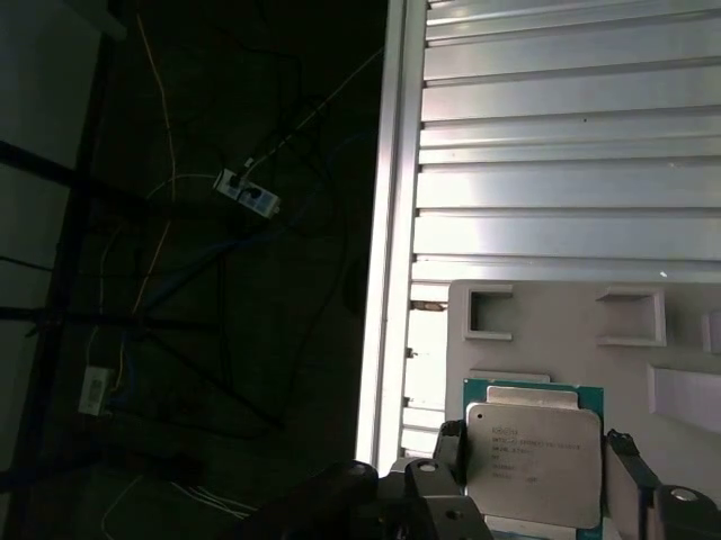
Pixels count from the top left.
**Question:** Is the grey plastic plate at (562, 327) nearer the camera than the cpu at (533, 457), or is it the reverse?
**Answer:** the cpu

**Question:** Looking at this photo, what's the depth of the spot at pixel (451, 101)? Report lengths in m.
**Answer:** 0.393 m

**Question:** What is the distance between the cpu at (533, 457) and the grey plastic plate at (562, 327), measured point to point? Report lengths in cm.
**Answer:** 20.7 cm

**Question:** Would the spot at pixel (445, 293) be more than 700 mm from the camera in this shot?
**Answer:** no

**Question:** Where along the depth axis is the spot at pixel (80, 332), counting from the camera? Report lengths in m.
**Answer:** 1.473 m

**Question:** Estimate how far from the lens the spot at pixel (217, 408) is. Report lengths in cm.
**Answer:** 129.1 cm

